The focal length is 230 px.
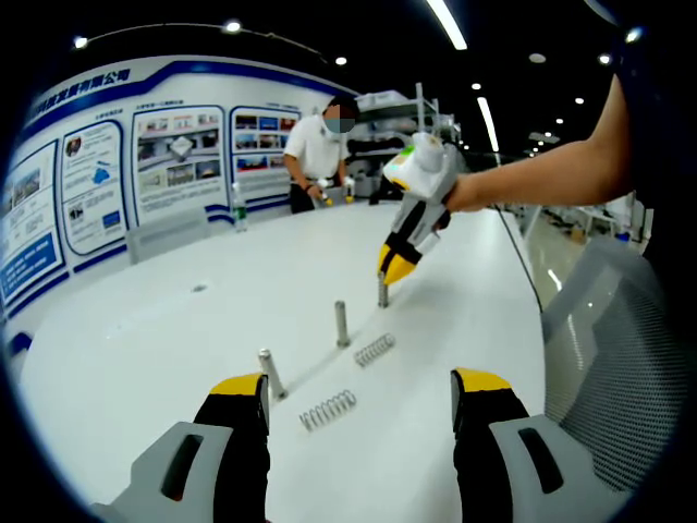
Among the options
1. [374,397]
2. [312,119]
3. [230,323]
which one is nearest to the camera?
[374,397]

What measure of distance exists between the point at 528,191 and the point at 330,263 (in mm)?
422

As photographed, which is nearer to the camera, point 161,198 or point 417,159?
point 417,159

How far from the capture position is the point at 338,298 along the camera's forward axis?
37.6 centimetres

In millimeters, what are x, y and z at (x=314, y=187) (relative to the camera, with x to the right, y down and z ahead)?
(-262, -514, 1416)

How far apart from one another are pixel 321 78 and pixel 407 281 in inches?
129.41

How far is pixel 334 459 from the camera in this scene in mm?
134

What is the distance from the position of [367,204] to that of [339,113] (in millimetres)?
641

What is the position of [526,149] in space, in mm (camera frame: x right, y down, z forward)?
(3313, -2269, 3101)

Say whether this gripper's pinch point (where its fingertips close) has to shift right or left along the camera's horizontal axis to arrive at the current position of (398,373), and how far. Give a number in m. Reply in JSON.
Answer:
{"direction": "right", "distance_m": 0.042}

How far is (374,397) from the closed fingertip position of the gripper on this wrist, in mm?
103

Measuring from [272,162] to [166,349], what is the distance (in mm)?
2457

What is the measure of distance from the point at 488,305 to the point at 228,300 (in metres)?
0.449

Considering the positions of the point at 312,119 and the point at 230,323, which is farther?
the point at 312,119

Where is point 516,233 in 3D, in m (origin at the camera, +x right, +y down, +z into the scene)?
(0.655, -0.137, 0.762)

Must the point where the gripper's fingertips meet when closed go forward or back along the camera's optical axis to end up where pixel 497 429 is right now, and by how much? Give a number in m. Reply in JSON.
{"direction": "back", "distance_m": 0.065}

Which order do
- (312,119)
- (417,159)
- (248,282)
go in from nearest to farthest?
(417,159) → (248,282) → (312,119)

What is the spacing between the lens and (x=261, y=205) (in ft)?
7.496

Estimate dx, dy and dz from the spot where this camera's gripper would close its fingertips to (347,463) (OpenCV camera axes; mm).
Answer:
(-9, 92, 14)

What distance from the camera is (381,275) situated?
13.15 inches

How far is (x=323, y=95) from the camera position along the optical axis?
248.4 centimetres

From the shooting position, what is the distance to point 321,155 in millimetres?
1394

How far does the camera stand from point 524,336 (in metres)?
0.243

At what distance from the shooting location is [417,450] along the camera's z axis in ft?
0.446

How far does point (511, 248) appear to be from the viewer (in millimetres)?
586

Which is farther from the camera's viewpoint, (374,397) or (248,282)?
(248,282)
